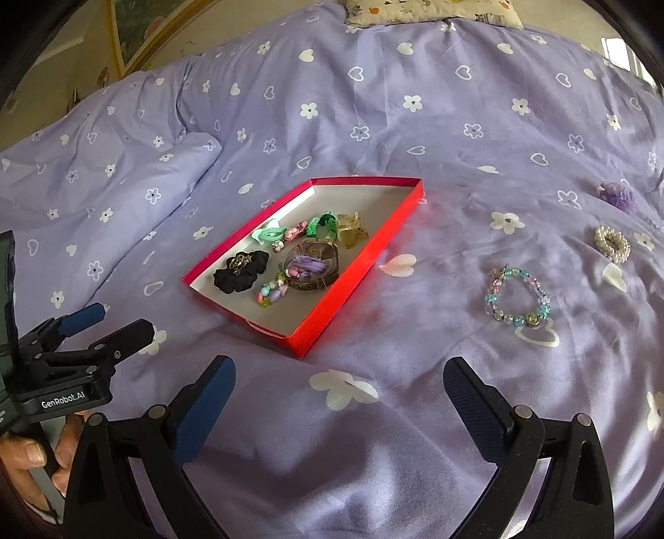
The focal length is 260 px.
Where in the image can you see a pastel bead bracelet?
[518,300]

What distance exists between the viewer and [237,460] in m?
0.118

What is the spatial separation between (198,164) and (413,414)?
78.8cm

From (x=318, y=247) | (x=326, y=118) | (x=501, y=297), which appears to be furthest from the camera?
(x=326, y=118)

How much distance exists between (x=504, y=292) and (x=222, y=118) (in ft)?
2.716

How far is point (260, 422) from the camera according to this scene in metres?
0.124

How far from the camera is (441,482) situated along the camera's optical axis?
79 mm

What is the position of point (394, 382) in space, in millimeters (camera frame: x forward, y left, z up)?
(153, -36, -63)

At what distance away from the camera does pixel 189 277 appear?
0.296 m

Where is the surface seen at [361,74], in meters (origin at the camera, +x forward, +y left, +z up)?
(0.419, -0.052, 0.463)

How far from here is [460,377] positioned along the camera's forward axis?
89 millimetres

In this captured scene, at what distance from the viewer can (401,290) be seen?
0.213 metres

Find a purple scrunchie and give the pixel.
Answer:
(618,195)

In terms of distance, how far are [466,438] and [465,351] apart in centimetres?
6.0

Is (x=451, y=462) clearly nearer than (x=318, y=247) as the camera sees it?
Yes

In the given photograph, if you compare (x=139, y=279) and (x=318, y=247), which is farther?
(x=139, y=279)

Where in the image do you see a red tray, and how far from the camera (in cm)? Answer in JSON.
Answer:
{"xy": [356, 273], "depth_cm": 22.4}

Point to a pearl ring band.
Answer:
(612, 244)

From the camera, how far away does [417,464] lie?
0.088 m

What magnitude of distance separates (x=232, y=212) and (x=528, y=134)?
63.0 centimetres

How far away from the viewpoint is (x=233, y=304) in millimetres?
262
